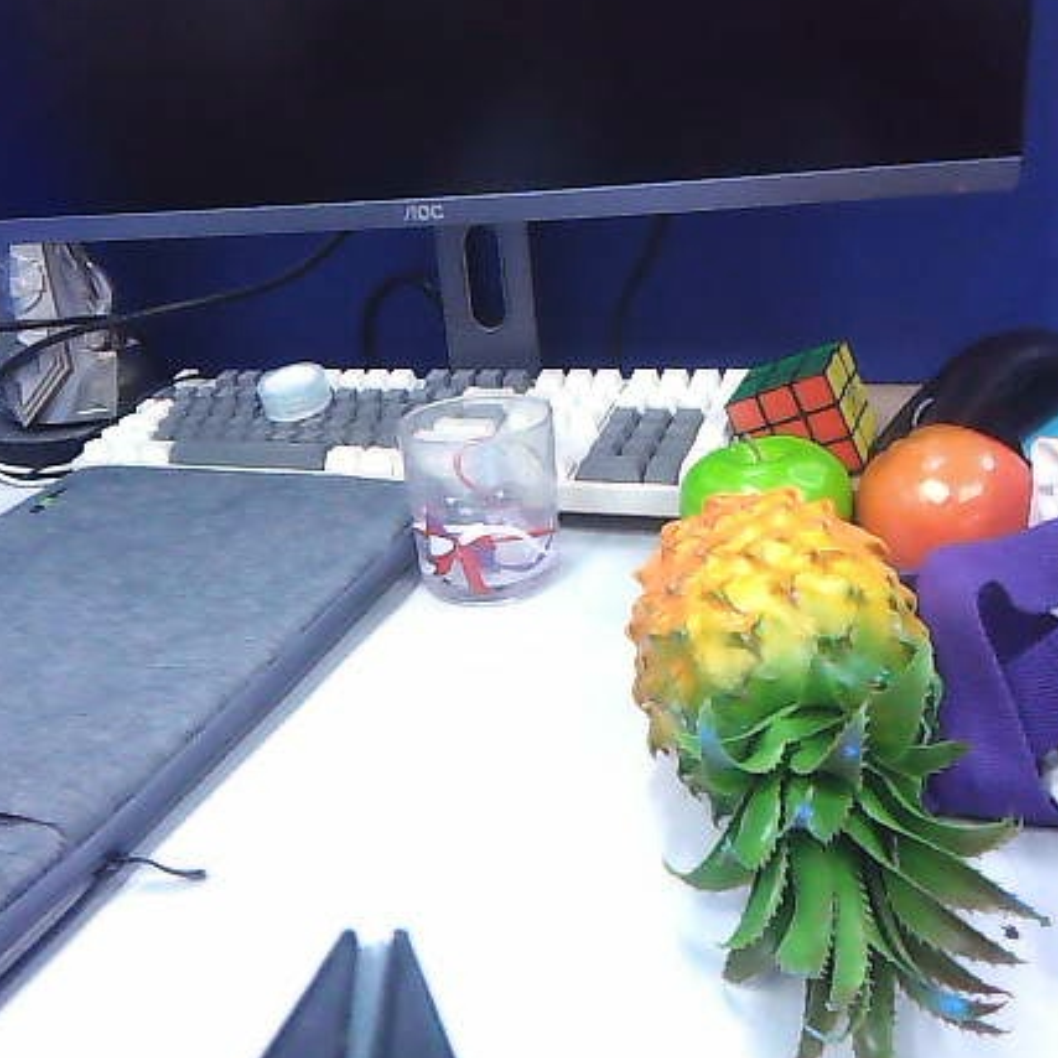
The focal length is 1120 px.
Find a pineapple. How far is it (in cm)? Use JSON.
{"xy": [766, 618], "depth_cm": 33.8}
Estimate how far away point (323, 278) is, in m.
0.835
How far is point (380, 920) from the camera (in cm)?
37.2
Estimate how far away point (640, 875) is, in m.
0.380
